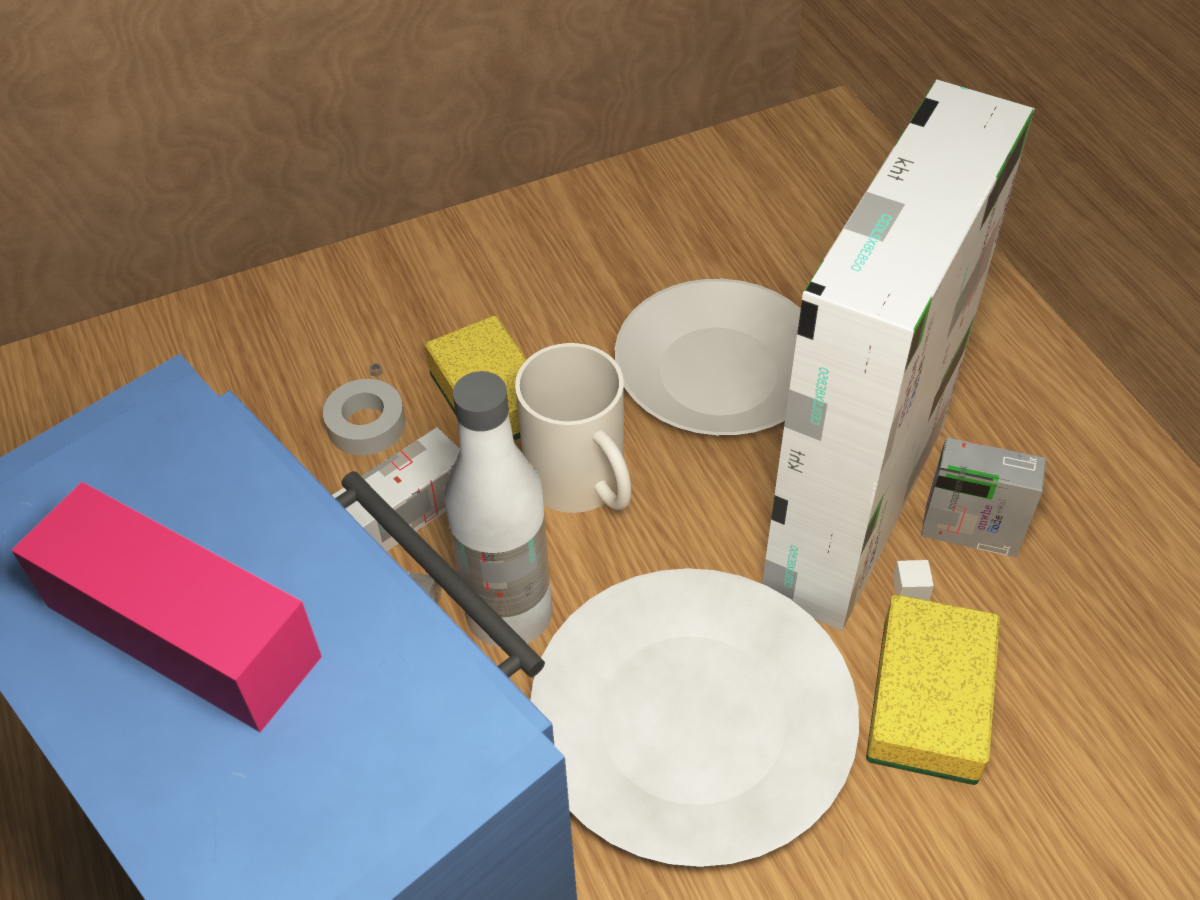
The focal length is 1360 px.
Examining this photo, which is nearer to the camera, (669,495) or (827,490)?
(827,490)

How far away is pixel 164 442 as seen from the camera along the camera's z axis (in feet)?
2.212

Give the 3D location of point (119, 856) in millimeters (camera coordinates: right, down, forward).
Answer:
(-192, 162, 543)

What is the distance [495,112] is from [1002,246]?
118.5 cm

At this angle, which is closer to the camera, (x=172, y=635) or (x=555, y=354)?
(x=172, y=635)

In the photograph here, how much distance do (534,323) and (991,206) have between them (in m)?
0.425

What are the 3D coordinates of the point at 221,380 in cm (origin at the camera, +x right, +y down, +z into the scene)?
(-29.8, -5.5, 107.2)

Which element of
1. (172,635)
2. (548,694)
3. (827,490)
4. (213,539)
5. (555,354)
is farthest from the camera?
(555,354)

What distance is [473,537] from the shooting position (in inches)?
32.25

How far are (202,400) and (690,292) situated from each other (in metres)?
0.500

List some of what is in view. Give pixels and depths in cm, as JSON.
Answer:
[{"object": "block", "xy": [913, 579], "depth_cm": 92.2}, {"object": "mug", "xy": [574, 445], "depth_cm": 92.6}]

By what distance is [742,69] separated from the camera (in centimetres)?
137.1

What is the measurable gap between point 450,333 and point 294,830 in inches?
21.91

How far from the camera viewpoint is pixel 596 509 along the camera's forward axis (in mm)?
989

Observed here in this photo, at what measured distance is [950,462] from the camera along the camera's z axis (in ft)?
2.984

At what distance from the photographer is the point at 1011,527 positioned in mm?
932

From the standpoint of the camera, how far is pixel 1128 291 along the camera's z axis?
6.989 ft

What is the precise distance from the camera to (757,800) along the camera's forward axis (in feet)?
2.756
